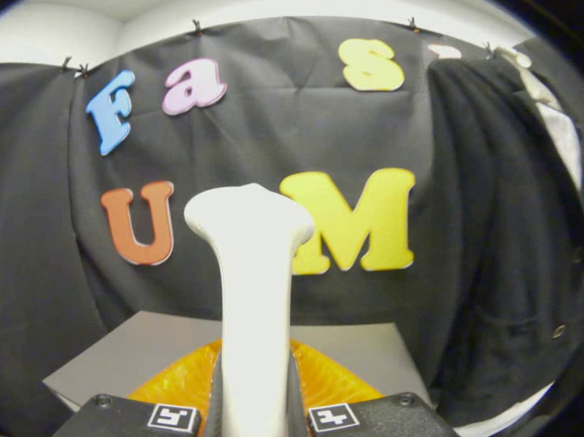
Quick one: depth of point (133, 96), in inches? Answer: About 26.8 in from the camera.
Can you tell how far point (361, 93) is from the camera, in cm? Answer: I'd say 64.5 cm.
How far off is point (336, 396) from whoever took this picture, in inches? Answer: About 2.9 in from the camera.
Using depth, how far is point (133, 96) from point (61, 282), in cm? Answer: About 83.1 cm, straight-line.
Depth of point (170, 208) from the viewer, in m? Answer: 0.725 m, roughly.
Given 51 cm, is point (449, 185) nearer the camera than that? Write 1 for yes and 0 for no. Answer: 1
